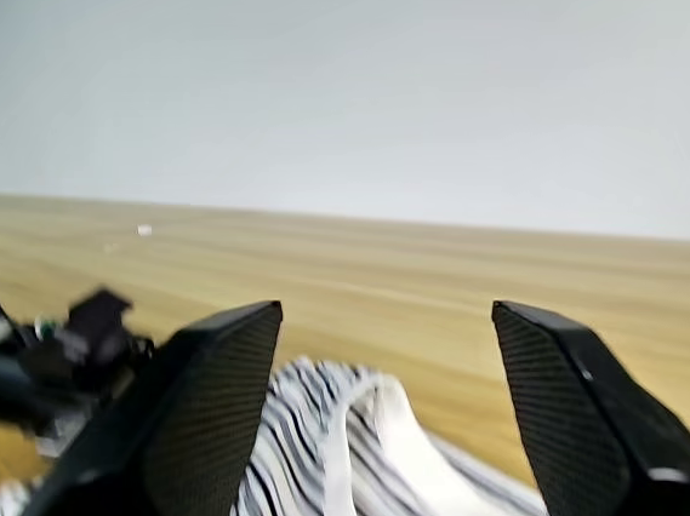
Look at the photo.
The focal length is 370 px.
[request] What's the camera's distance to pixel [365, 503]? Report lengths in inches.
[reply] about 8.0 inches
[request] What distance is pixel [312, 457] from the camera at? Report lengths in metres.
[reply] about 0.229 metres
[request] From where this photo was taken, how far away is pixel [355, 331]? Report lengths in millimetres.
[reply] about 390 millimetres
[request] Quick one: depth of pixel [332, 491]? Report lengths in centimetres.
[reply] about 20.3 centimetres
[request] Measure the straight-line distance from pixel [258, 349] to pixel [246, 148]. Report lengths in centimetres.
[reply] about 77.1 centimetres
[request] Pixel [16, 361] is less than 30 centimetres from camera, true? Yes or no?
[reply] yes
